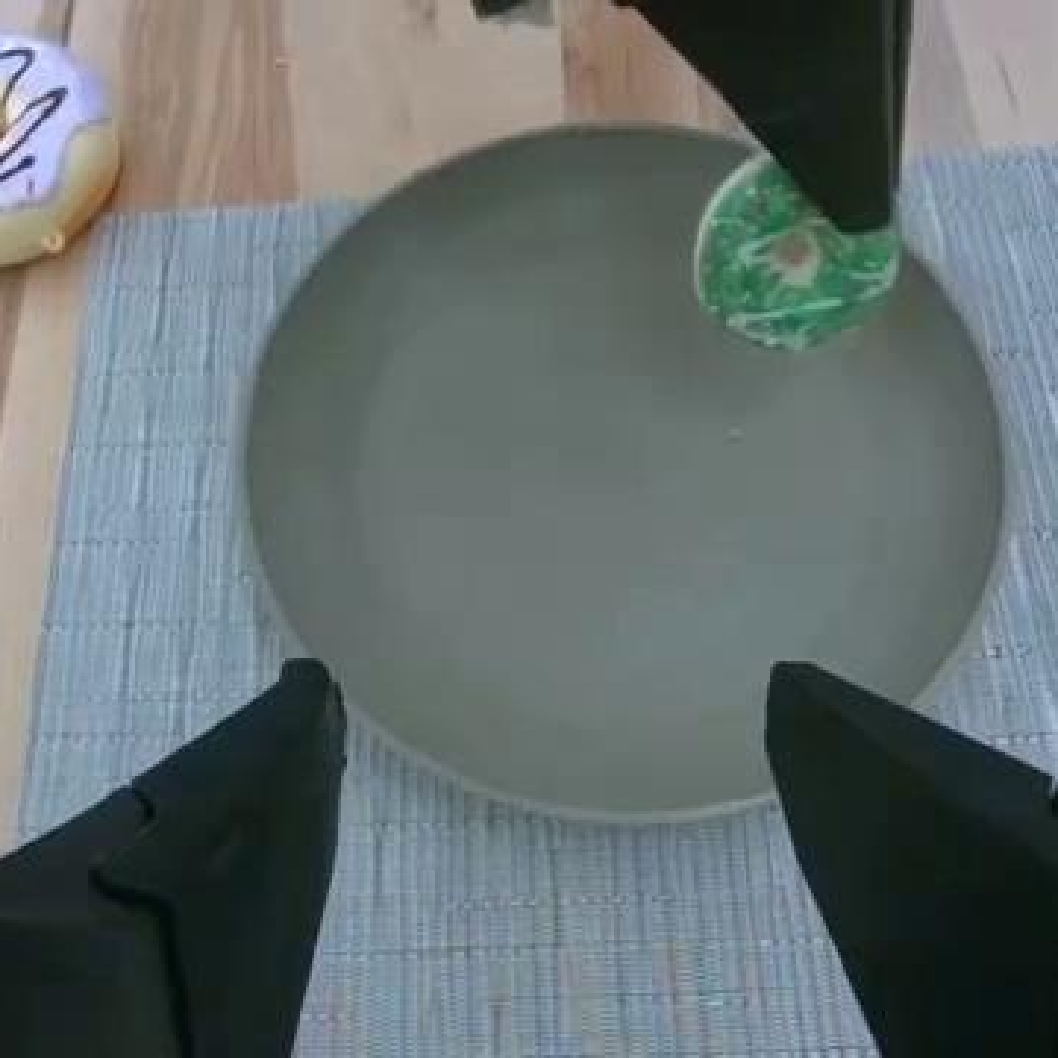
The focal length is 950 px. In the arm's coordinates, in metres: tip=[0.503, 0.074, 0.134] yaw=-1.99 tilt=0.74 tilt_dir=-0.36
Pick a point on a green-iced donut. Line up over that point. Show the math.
Green-iced donut: at (794, 280)
Spot straight below the gripper: (541, 804)
Offset right in the picture ~ 0.063 m
Offset up in the picture ~ 0.119 m
Picture right, in the arm's axes = (cos(yaw), sin(yaw)) = (cos(-1.99), sin(-1.99)) = (-0.407, -0.913)
Picture up, in the arm's axes = (-sin(yaw), cos(yaw)) = (0.913, -0.407)
Move = offset right * picture right + offset up * picture up = 0.063 * (-0.407, -0.913) + 0.119 * (0.913, -0.407) = (0.083, -0.106) m
New position = tip + move = (0.503, 0.074) + (0.083, -0.106) = (0.586, -0.032) m
Length of the move = sqrt(0.083**2 + (-0.106)**2) = 0.135 m
Lined up to begin with (within 0.02 m)? 0.135 >= 0.02, so no
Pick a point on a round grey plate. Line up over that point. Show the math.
Round grey plate: at (598, 509)
Spot straight below the gripper: (541, 804)
Offset right in the picture ~ 0.017 m
Offset up in the picture ~ 0.081 m
Picture right, in the arm's axes = (cos(yaw), sin(yaw)) = (cos(-1.99), sin(-1.99)) = (-0.407, -0.913)
Picture up, in the arm's axes = (-sin(yaw), cos(yaw)) = (0.913, -0.407)
Move = offset right * picture right + offset up * picture up = 0.017 * (-0.407, -0.913) + 0.081 * (0.913, -0.407) = (0.067, -0.048) m
New position = tip + move = (0.503, 0.074) + (0.067, -0.048) = (0.570, 0.026) m
Length of the move = sqrt(0.067**2 + (-0.048)**2) = 0.082 m
Lined up to begin with (within 0.02 m)? 0.082 >= 0.02, so no
